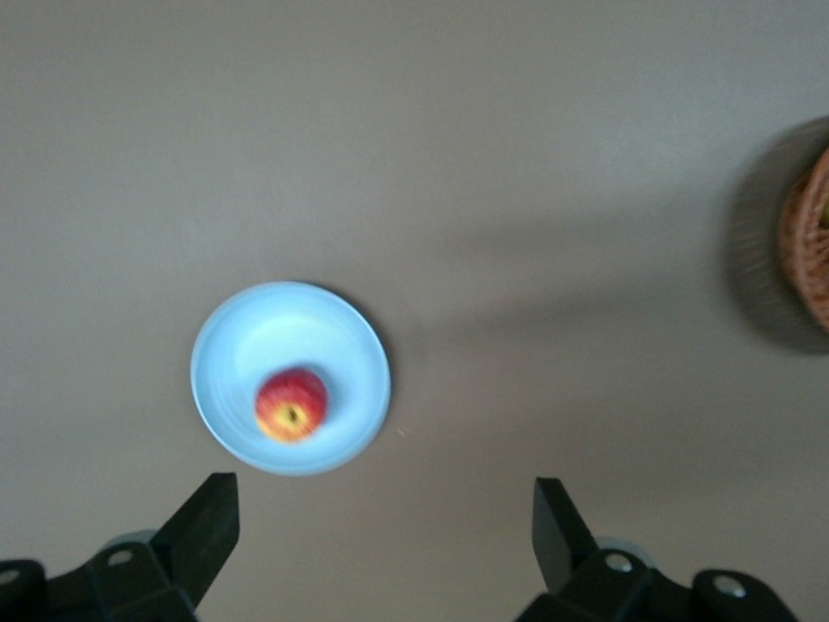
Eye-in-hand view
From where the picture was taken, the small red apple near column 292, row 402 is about 472 mm away.
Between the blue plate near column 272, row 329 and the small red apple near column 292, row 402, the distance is 88 mm.
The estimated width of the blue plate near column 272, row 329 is 205 mm.
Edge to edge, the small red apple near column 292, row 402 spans 71 mm.
